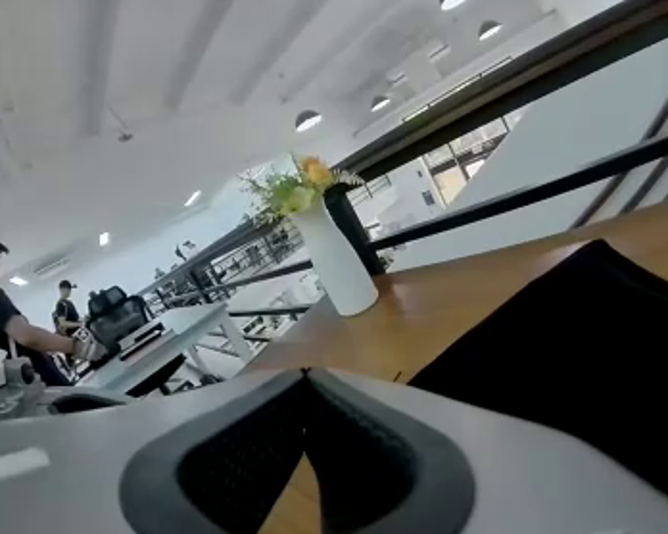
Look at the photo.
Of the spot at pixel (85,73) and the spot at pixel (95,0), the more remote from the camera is the spot at pixel (85,73).
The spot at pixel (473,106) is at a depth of 0.48 meters.
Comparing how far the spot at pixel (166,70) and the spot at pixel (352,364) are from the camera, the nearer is the spot at pixel (352,364).
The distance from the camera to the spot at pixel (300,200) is 0.53 meters.
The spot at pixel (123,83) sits 2.77 meters from the camera.
